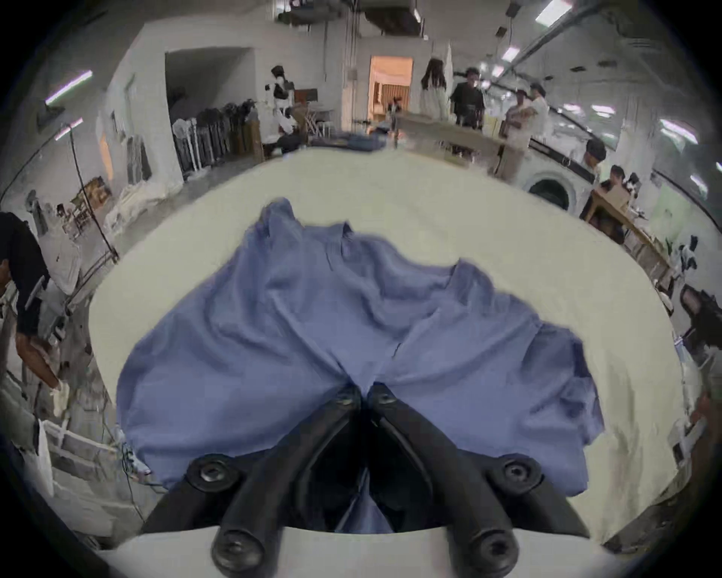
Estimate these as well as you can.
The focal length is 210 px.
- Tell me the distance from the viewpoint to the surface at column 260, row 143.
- 341 cm
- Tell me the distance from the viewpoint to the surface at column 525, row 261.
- 30 cm
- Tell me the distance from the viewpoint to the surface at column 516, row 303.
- 22 cm
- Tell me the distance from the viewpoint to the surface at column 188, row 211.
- 35 cm
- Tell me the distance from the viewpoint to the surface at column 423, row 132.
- 115 cm
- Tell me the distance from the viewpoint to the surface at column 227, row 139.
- 305 cm
